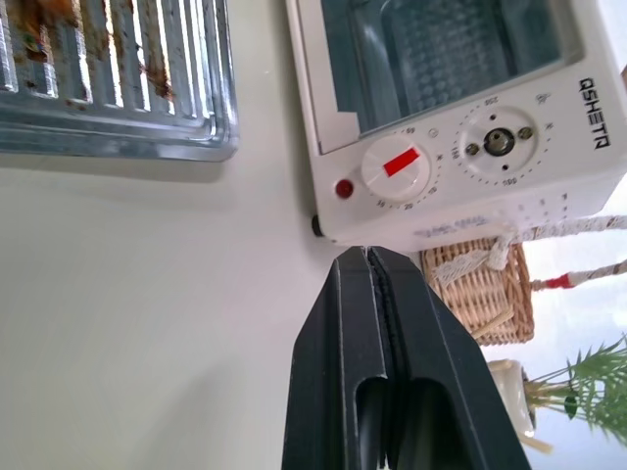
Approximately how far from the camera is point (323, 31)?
0.277 metres

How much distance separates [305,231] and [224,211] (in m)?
0.081

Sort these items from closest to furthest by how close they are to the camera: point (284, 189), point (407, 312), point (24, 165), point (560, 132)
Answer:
point (407, 312), point (24, 165), point (560, 132), point (284, 189)

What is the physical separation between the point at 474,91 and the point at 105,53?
0.204 metres

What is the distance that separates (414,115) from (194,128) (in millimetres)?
133

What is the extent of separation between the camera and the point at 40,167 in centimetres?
14.7

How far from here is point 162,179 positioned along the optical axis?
0.196 m

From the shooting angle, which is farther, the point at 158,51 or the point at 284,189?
the point at 284,189

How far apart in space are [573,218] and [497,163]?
132 mm

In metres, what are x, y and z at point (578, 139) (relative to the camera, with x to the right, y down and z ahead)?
(0.143, -0.051, 0.203)

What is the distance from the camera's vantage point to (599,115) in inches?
7.91

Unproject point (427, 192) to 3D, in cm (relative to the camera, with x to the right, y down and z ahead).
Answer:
(6.9, -2.5, 22.4)

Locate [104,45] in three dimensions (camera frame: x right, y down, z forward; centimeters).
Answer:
(-9.7, -9.1, 18.3)

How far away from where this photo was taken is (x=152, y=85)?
0.657ft

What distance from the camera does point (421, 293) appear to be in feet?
0.237

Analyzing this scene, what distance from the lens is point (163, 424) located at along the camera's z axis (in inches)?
6.42

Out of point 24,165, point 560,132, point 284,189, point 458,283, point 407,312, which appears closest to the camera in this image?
point 407,312

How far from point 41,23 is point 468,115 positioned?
0.693 feet

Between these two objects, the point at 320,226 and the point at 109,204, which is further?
the point at 320,226

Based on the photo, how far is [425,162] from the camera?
22.5 cm

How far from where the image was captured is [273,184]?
0.281 meters

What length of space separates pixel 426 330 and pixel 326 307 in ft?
0.059

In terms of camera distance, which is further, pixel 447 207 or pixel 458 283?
pixel 458 283
